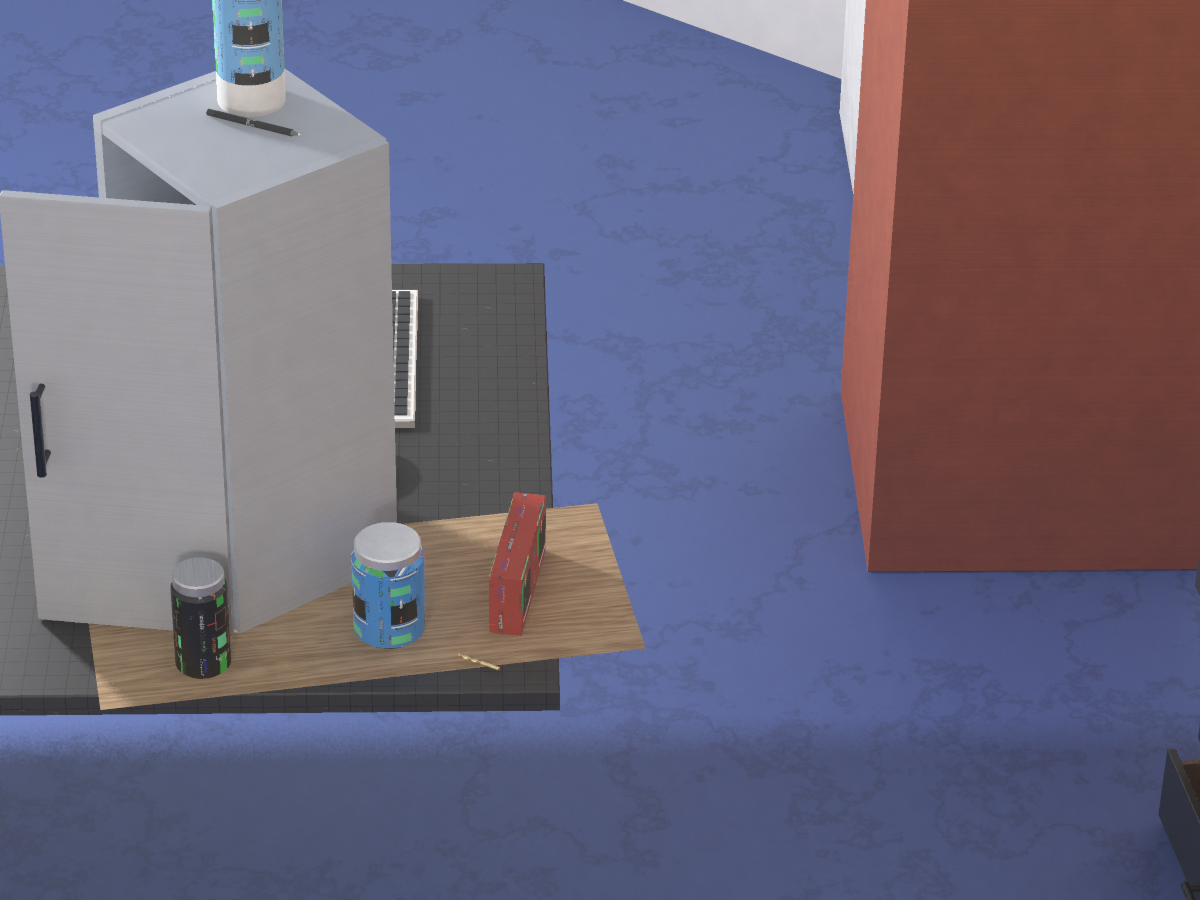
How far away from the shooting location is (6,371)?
15.365ft

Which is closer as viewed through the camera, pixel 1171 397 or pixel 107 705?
pixel 107 705

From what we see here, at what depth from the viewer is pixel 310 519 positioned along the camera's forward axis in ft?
13.90

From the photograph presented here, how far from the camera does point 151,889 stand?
16.270 feet

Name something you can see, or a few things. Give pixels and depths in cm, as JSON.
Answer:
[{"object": "jar", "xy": [388, 585], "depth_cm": 417.1}, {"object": "pen", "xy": [251, 122], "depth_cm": 405.2}]

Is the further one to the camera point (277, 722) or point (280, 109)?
point (277, 722)

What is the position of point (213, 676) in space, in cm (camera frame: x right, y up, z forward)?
(-44.0, -25.8, 417.7)

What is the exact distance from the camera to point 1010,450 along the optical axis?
543.1 cm

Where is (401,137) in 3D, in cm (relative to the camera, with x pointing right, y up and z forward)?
(-35.7, 56.2, 659.0)

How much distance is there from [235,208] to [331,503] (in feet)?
1.50

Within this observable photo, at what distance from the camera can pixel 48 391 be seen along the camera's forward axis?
13.359ft

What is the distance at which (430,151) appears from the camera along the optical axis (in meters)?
6.55

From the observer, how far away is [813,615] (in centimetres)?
547.1

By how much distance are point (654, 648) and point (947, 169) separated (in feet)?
2.75

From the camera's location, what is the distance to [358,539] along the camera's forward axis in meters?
4.19

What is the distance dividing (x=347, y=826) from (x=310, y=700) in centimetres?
93.0

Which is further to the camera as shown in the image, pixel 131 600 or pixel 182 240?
pixel 131 600

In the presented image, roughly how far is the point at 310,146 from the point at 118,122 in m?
0.22
